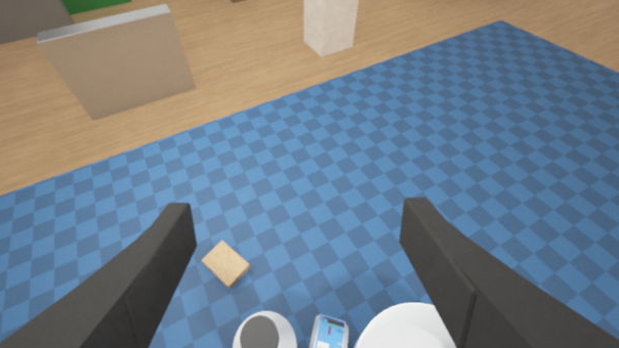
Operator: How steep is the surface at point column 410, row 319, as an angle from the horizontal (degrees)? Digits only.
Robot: 86
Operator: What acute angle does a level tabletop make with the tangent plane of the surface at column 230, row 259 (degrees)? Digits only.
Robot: 0
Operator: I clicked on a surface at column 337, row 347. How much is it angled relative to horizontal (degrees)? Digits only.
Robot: 13
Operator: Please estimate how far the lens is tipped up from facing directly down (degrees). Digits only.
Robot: 37
